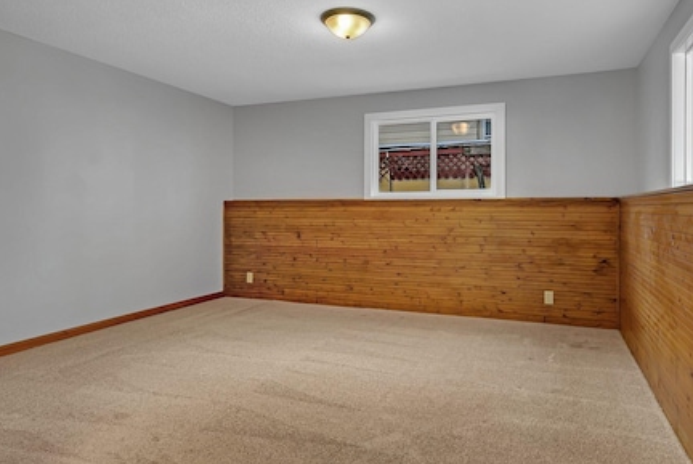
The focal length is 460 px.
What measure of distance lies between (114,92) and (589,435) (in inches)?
179

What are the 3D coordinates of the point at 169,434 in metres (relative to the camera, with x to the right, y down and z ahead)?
(-0.82, 0.93, 2.25)

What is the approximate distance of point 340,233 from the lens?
17.1 ft

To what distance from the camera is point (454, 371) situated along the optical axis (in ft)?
9.93

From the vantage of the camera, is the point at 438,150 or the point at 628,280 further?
the point at 438,150

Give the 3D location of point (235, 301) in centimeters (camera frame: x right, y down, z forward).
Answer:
(-129, 80, 554)

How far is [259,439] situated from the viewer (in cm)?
218

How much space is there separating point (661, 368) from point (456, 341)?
1.59 m

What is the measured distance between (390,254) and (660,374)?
9.54 feet

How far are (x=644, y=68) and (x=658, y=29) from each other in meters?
0.67

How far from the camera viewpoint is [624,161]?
13.4ft

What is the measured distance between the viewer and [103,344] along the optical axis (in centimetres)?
378

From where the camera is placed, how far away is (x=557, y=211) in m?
4.26

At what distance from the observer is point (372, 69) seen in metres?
4.23

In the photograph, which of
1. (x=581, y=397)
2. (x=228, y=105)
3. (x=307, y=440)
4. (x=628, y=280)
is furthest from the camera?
(x=228, y=105)

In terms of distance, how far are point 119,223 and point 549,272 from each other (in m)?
4.07

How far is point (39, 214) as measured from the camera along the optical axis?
3780mm

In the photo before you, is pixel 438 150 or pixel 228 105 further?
pixel 228 105

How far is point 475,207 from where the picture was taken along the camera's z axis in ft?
15.0

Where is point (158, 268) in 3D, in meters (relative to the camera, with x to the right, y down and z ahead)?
(-1.91, 0.36, 4.87)

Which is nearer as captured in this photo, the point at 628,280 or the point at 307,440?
the point at 307,440

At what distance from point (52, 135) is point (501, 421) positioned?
3896mm

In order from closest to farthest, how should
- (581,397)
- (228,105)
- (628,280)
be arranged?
(581,397)
(628,280)
(228,105)
